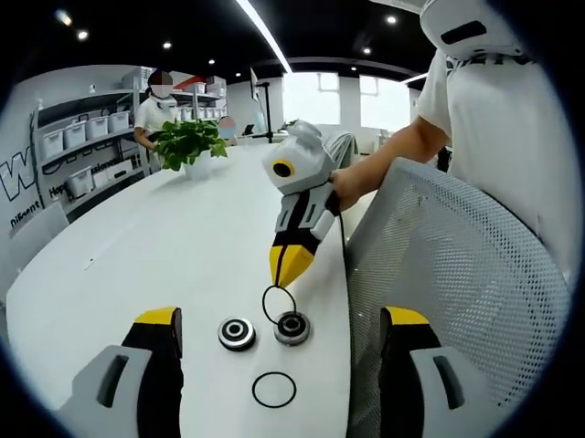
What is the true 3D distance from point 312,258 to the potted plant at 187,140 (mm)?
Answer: 796 millimeters
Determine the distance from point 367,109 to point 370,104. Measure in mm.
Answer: 181 millimeters
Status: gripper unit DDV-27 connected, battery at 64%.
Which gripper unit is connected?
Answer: The connected gripper unit is DDV-27.
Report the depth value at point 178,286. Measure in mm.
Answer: 268 millimeters
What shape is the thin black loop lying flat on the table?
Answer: A round ring
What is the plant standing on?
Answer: A white table
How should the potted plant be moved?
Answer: Hold it by its white pot and keep it upright so the leaves aren't damaged.
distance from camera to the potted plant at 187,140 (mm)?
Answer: 710 millimeters
